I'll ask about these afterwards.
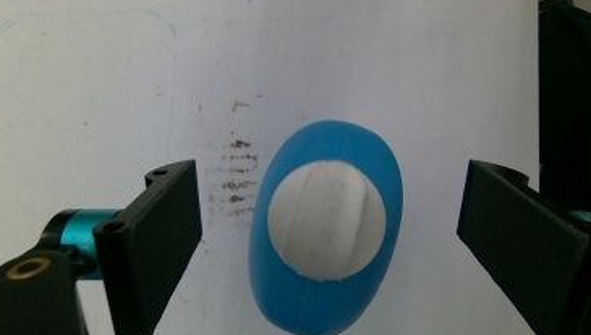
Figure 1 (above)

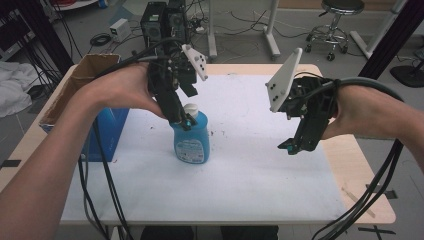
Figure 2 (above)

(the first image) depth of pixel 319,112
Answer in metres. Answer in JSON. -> {"value_m": 0.287}
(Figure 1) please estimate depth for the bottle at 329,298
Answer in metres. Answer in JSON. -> {"value_m": 0.109}
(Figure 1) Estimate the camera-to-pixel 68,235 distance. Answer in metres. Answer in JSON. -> {"value_m": 0.077}
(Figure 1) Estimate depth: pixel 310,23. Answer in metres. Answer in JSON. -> {"value_m": 0.295}
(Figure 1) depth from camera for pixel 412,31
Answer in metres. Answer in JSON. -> {"value_m": 0.287}
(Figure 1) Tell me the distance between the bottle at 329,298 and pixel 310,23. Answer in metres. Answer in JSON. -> {"value_m": 0.246}
